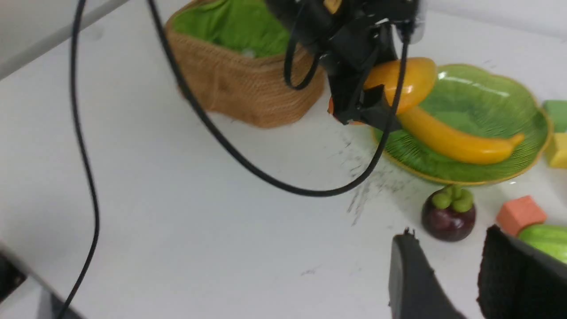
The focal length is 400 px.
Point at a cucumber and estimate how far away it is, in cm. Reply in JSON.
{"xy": [544, 237], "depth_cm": 45.0}
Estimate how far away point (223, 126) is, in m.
0.703
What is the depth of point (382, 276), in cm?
48.6
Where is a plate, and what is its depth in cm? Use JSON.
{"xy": [477, 100], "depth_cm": 64.3}
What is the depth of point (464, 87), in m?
0.651
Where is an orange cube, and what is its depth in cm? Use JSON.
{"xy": [520, 214], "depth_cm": 48.0}
